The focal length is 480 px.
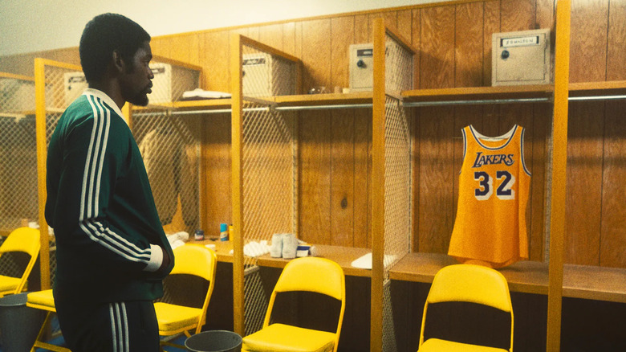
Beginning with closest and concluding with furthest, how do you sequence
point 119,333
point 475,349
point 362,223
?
1. point 119,333
2. point 475,349
3. point 362,223

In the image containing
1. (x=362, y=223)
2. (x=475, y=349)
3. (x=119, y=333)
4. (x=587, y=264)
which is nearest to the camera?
(x=119, y=333)

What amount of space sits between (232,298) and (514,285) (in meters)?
2.18

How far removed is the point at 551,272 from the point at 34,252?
135 inches

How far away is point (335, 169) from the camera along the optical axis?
3.39m

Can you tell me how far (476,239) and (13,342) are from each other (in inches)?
120

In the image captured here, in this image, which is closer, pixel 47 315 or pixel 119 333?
pixel 119 333

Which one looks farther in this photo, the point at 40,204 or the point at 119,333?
the point at 40,204

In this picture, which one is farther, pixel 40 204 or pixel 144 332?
pixel 40 204

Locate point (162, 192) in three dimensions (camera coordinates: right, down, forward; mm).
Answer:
(-1143, 125, 3633)

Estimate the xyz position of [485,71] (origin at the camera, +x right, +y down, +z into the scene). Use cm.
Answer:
(107, -64, 296)

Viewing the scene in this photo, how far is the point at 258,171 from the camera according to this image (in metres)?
3.40

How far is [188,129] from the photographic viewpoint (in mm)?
3807

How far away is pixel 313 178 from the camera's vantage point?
346 centimetres

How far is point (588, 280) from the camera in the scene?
7.96 feet

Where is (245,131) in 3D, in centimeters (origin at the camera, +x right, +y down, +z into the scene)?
(-46, -31, 328)

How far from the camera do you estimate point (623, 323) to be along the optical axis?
8.94ft

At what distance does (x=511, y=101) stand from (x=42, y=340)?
140 inches

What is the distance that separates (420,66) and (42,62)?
2.55 metres

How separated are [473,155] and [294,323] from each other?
5.81 ft

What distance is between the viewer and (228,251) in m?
3.21

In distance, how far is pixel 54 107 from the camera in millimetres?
3709

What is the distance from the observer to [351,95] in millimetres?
2850
